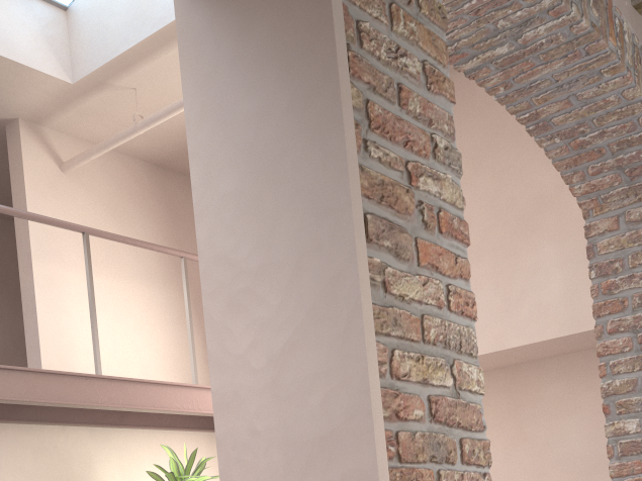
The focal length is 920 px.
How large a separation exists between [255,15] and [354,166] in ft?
1.27

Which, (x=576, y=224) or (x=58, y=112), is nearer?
(x=576, y=224)

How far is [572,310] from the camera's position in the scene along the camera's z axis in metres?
6.23

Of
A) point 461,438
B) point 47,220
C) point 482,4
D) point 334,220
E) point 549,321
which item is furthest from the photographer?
point 549,321

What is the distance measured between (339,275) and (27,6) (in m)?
5.47

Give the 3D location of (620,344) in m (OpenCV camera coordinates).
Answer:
(1.16, 0.39, 3.62)

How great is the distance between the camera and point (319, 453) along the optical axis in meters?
1.66

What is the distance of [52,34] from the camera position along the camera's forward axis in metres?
6.71

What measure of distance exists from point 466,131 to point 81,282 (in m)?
2.99

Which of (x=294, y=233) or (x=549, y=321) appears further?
(x=549, y=321)

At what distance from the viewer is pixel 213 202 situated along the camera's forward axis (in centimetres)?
194

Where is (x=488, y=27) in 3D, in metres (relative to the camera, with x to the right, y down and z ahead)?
(0.48, -0.58, 2.94)

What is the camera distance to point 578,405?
22.1 ft

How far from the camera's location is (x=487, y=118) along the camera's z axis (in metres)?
6.93

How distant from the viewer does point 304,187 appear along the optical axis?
1.80m

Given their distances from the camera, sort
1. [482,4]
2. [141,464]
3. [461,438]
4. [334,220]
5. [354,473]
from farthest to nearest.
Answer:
[141,464] → [482,4] → [461,438] → [334,220] → [354,473]

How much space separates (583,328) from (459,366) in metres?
4.49

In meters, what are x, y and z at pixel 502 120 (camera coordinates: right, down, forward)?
(1.24, -0.77, 6.85)

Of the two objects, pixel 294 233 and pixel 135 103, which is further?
pixel 135 103

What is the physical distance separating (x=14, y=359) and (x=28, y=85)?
2779mm

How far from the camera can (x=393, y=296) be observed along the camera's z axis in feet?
5.85

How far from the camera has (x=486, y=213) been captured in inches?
267

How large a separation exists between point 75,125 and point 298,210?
229 inches
